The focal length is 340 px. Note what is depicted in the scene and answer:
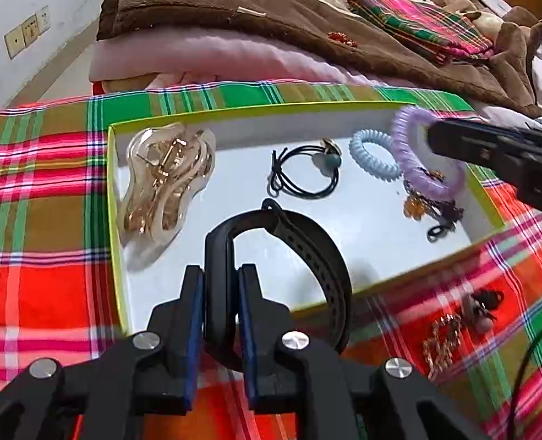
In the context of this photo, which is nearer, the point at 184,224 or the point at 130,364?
the point at 130,364

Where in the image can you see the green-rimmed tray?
[388, 242]

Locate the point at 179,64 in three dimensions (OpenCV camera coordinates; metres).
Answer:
(-0.117, -0.206, 0.402)

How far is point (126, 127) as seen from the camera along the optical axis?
0.215 meters

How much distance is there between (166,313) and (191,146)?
12.9cm

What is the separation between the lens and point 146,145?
185 mm

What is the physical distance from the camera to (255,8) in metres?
0.414

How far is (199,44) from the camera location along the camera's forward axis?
1.273 ft

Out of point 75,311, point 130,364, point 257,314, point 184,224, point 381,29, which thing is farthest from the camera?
point 381,29

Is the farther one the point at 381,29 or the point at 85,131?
the point at 381,29

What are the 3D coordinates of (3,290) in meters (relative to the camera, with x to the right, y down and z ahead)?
(-0.156, 0.048, 0.152)

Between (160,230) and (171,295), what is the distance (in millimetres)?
38

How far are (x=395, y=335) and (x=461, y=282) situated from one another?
0.266 ft

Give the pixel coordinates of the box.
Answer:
(119, 195)

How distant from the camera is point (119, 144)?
0.219m

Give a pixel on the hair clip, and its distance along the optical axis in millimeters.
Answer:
[163,181], 181 millimeters

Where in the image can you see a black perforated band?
[320, 255]

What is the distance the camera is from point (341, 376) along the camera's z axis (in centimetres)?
6.8

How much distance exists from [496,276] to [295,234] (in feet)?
0.712

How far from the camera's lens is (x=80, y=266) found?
179 mm

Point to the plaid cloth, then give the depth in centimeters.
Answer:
(15, 206), 18.6 centimeters

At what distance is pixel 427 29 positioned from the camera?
22.97 inches
